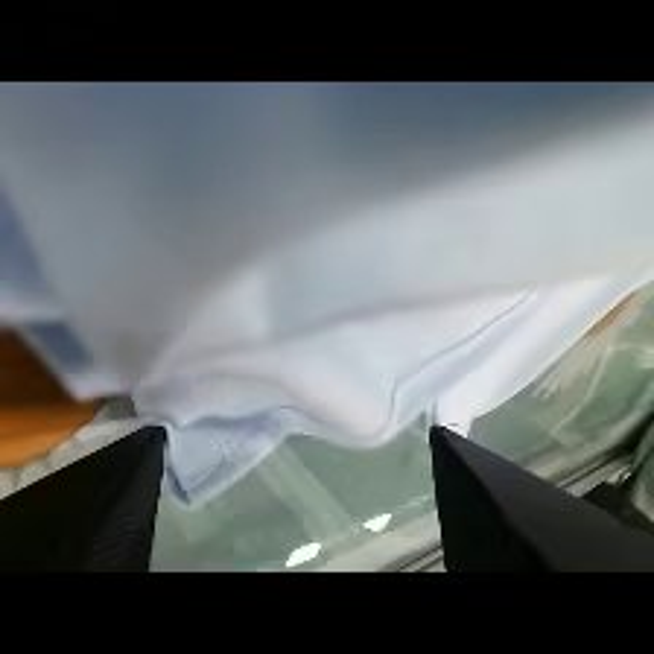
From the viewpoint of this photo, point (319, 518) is 10.7 inches away.
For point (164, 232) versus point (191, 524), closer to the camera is point (164, 232).
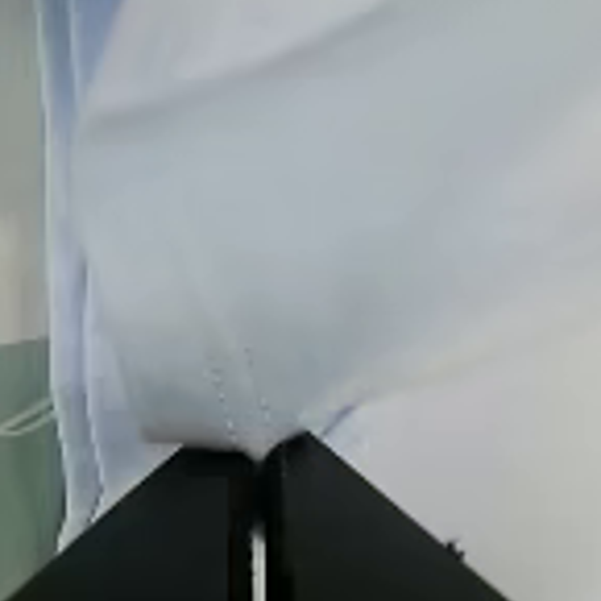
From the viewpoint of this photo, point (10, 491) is 8.8 inches away.
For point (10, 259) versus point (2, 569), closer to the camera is point (10, 259).
